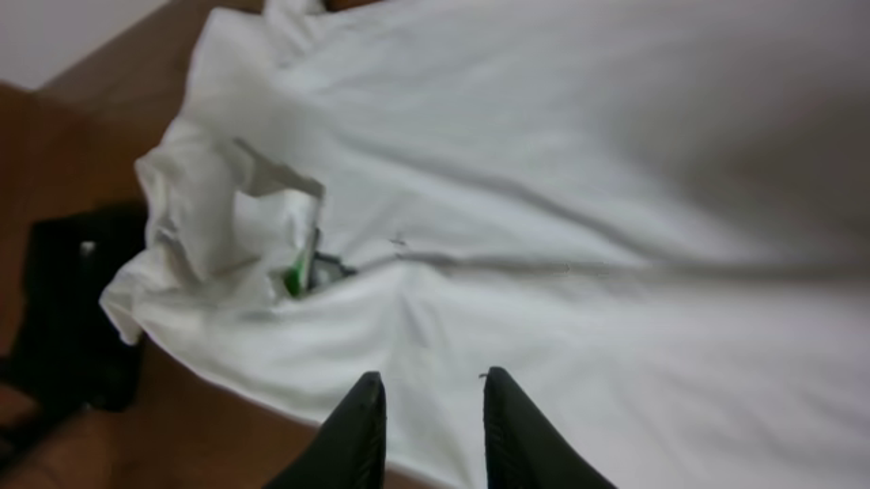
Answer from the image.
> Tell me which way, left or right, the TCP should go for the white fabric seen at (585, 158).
right
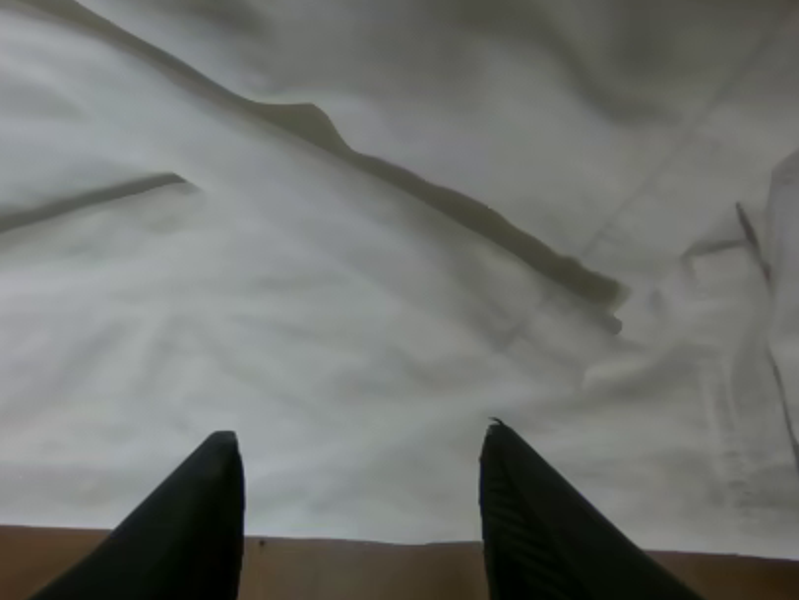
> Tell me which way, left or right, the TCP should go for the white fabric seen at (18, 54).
left
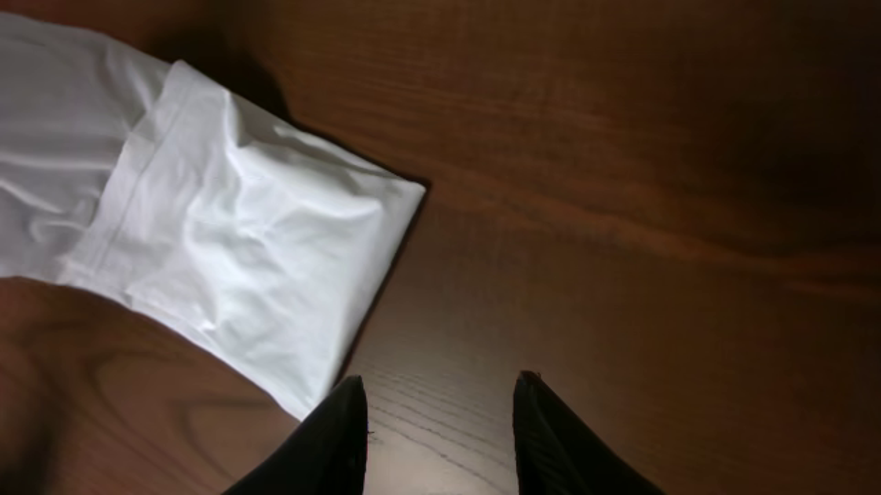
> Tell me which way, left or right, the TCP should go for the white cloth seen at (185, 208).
left
